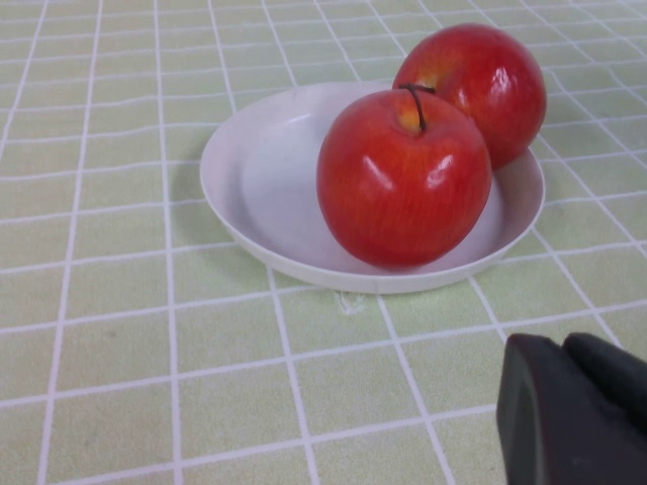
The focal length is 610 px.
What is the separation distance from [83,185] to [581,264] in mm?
275

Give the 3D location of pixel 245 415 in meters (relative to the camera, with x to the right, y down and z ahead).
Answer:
(-0.030, 0.066, 0.243)

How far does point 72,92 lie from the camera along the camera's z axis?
0.433 meters

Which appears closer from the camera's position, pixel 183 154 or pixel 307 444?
pixel 307 444

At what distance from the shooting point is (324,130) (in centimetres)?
39.0

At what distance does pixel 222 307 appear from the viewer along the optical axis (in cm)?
28.5

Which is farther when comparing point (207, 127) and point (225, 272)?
point (207, 127)

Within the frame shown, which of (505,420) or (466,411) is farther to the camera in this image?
(466,411)

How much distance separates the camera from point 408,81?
32.8cm

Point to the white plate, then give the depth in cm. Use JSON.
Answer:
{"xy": [253, 181], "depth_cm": 35.3}

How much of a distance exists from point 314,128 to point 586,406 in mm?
326

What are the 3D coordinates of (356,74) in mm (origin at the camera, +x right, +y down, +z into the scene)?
(27, -132, 457)

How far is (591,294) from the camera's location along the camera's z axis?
293 mm

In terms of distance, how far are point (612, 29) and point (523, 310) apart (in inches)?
13.77

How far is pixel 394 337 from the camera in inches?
10.72

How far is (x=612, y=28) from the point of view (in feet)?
1.701

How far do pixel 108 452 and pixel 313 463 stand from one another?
0.077 m

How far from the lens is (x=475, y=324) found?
0.278 meters
